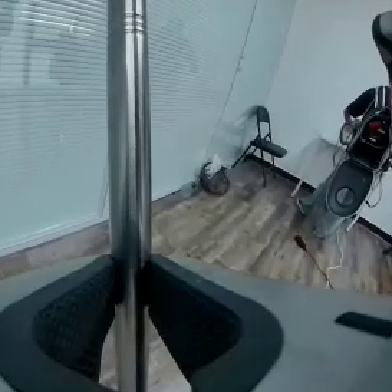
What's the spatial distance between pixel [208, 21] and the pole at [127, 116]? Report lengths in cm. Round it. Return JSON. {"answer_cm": 126}
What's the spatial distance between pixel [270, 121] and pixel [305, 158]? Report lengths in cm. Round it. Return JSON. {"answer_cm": 58}
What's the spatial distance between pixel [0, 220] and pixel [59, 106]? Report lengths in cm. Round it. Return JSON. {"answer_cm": 56}
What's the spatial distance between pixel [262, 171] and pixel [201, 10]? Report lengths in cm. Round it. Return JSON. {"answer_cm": 202}
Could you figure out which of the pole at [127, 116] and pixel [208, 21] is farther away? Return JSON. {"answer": "pixel [208, 21]"}
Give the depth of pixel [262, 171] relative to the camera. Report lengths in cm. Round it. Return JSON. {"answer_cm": 266}
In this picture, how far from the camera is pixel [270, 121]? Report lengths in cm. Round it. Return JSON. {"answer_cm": 249}
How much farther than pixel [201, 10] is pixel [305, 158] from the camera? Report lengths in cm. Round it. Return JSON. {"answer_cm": 163}
